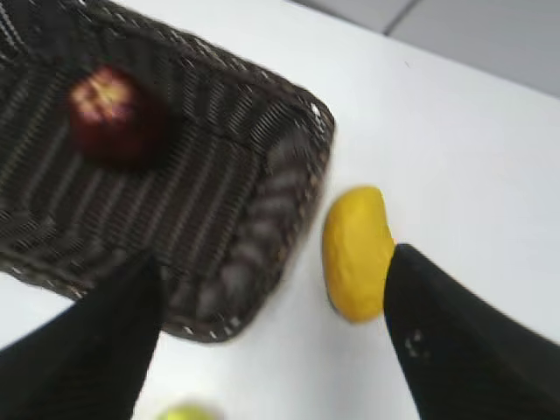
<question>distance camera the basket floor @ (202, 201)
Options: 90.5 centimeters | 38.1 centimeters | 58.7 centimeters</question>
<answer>38.1 centimeters</answer>
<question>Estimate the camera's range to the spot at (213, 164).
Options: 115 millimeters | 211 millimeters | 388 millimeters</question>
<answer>388 millimeters</answer>
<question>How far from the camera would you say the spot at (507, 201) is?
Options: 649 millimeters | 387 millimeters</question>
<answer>387 millimeters</answer>
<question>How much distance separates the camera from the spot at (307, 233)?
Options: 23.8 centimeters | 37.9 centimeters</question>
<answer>37.9 centimeters</answer>
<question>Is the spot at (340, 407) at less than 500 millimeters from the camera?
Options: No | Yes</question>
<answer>Yes</answer>
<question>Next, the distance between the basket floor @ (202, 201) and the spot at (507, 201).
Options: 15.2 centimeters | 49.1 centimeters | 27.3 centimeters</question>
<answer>27.3 centimeters</answer>
